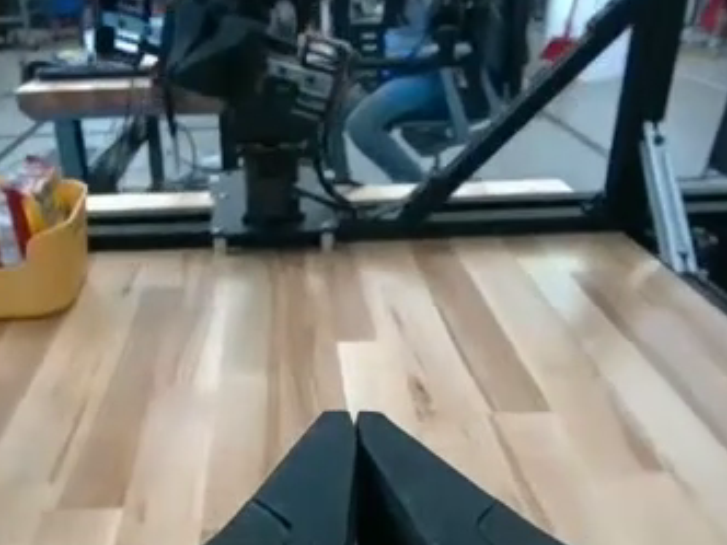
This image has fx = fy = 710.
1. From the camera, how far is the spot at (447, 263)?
687 mm
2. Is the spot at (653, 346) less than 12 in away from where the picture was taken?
No
